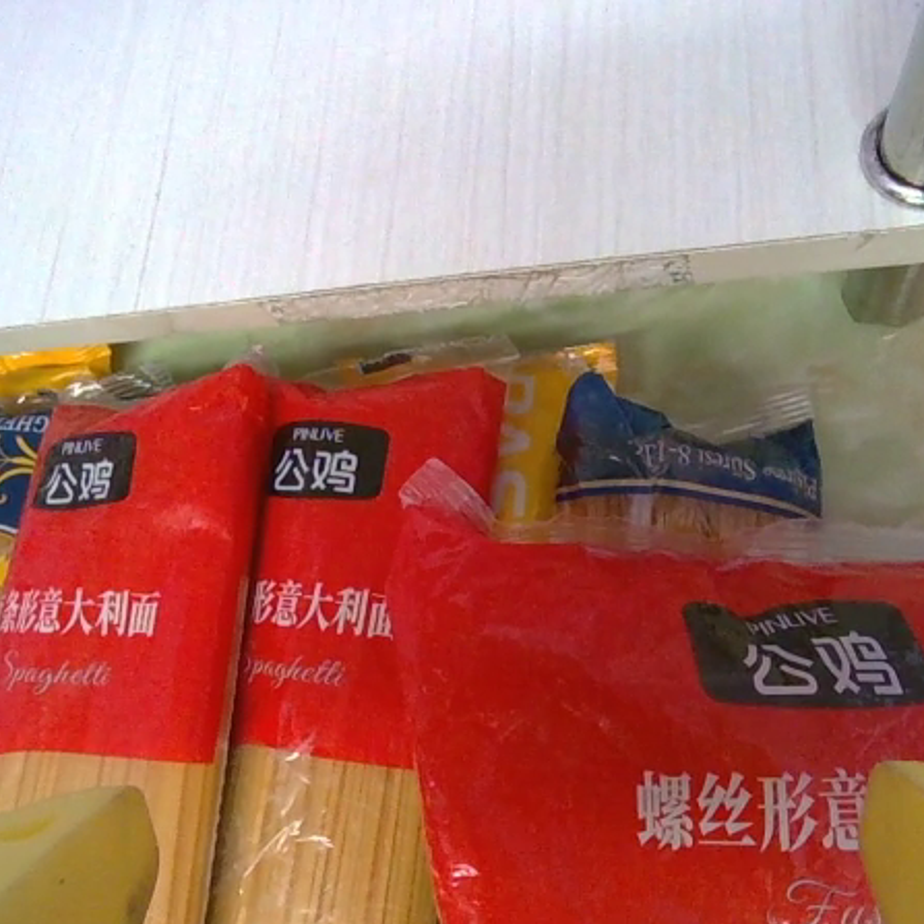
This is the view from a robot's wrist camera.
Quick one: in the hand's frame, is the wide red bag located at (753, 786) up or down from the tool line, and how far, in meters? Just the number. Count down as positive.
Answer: 0.035
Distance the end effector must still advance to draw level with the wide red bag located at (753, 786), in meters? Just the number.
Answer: 0.040
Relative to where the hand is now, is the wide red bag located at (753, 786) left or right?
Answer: right
